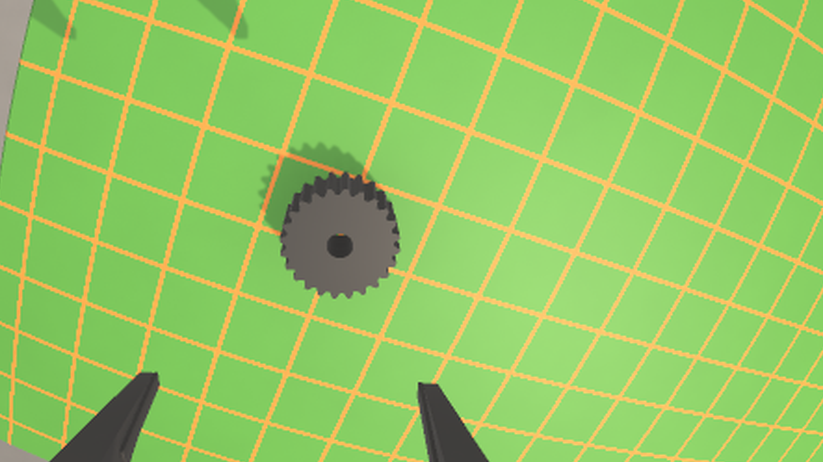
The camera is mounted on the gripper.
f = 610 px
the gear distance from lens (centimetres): 22.7
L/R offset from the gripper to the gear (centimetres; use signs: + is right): +1.3
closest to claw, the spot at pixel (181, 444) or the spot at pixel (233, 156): spot at pixel (233, 156)
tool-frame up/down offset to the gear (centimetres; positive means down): -0.5
